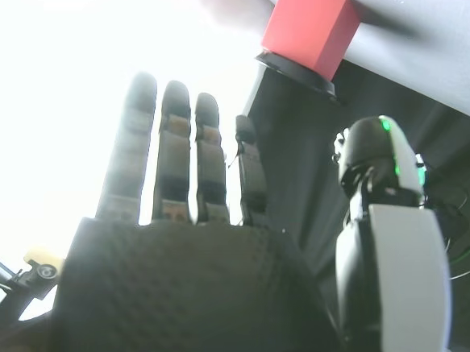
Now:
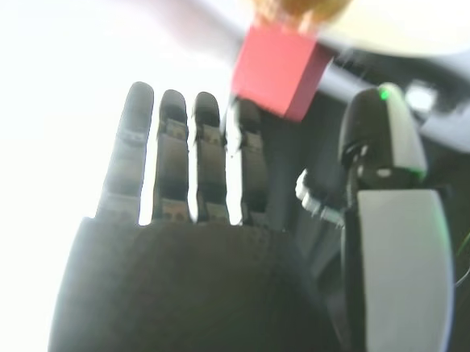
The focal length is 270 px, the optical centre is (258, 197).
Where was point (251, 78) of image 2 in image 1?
[281, 34]
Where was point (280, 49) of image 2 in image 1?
[310, 5]
